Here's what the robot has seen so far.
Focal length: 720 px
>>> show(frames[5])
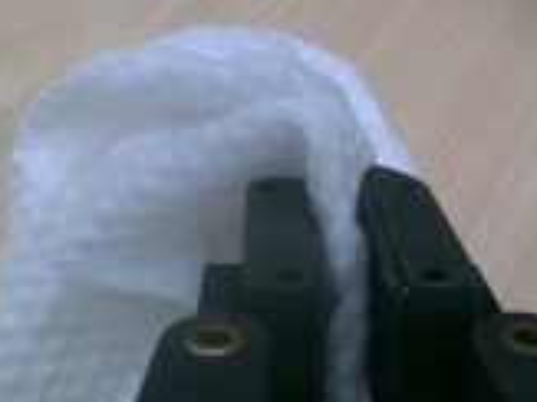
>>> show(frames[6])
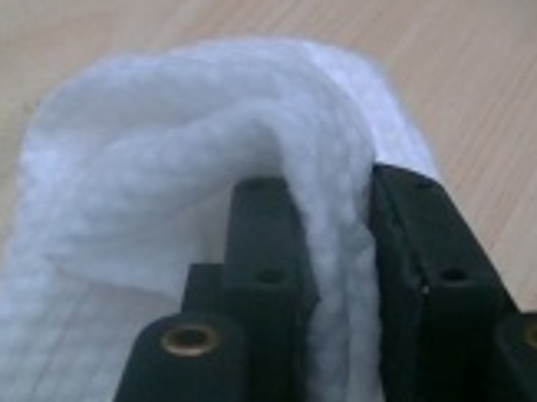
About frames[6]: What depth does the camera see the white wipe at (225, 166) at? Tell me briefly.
In camera coordinates, the white wipe at (225, 166) has a depth of 9.7 centimetres.
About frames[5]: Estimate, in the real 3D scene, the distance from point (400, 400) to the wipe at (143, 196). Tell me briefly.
Straight-line distance, point (400, 400) to the wipe at (143, 196): 4.2 centimetres.
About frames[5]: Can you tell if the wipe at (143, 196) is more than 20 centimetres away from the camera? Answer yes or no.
no
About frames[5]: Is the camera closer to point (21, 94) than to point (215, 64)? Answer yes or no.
no
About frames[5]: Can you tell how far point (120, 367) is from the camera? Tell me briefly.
The distance between the lens and point (120, 367) is 9.4 centimetres.
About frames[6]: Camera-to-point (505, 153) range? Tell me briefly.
The distance between the lens and point (505, 153) is 15.3 centimetres.
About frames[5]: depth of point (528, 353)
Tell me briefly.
Point (528, 353) lies at roughly 6.6 centimetres from the camera.
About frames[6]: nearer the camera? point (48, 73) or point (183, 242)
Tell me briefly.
Comparing point (48, 73) and point (183, 242), the smaller distance from the camera belongs to point (183, 242).
